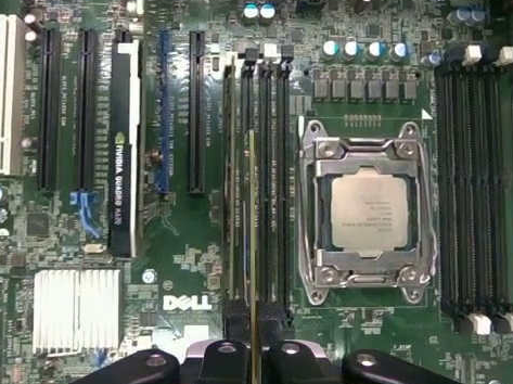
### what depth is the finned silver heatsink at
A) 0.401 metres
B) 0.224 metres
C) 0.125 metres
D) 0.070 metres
B) 0.224 metres

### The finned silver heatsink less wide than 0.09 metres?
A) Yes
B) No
A) Yes

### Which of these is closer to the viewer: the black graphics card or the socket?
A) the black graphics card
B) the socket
A) the black graphics card

